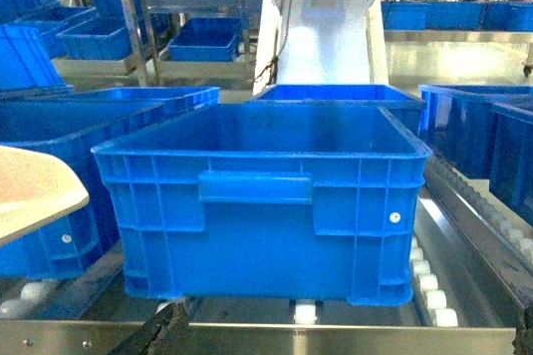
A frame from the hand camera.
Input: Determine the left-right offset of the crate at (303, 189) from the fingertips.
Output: Estimate: 2.1 cm left.
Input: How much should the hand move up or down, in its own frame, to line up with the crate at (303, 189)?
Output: It's 7.9 cm down.
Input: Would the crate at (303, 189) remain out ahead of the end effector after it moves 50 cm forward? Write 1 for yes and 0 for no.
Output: 0
